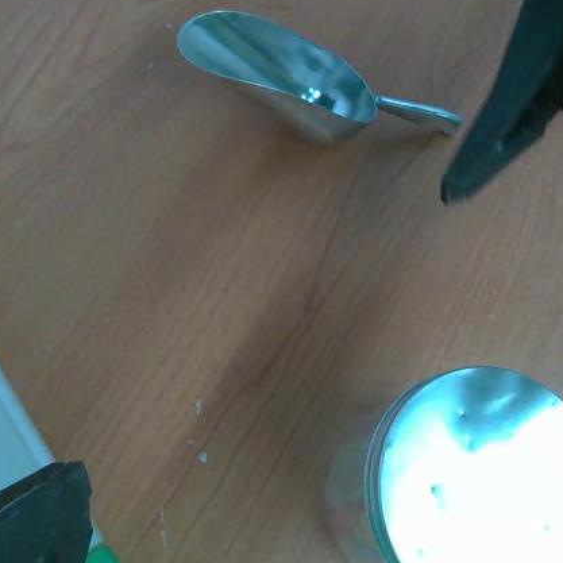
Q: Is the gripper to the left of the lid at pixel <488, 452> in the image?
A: yes
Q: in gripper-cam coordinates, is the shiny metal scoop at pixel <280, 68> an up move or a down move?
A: up
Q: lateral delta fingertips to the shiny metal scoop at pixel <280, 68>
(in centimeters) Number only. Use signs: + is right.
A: -3.2
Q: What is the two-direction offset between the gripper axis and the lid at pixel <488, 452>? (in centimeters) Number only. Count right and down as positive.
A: [5.2, 4.9]
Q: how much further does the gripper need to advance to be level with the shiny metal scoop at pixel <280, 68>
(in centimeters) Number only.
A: 25.8
